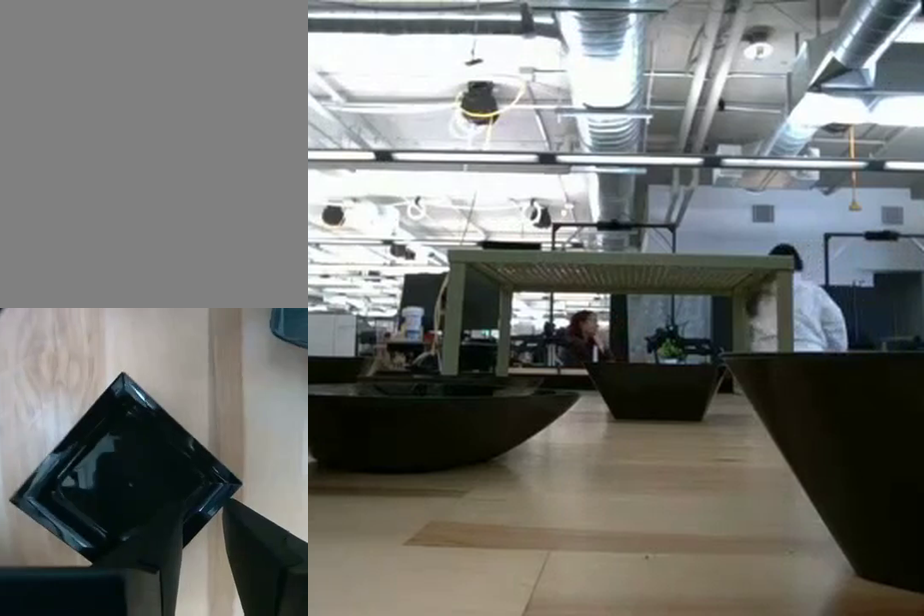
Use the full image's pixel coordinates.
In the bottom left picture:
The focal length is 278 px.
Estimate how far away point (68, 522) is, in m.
0.120
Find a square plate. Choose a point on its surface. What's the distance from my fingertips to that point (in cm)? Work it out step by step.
Where the fingertips would meet: at (204, 513), depth ≈ 11.0 cm
Square plate: at (121, 466), depth ≈ 12.1 cm
Forward = object depth - fingertip depth = 12.1 - 11.0 = 1.1 cm
Right of the fingertips ≈ -3.5 cm
Down from the fingertips ≈ -1.8 cm
Distance = sqrt(forward^2 + right^2 + down^2) = sqrt(1.1^2 + (-3.5)^2 + (-1.8)^2) = 4.1 cm
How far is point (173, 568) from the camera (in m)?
0.077
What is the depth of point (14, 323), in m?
0.115
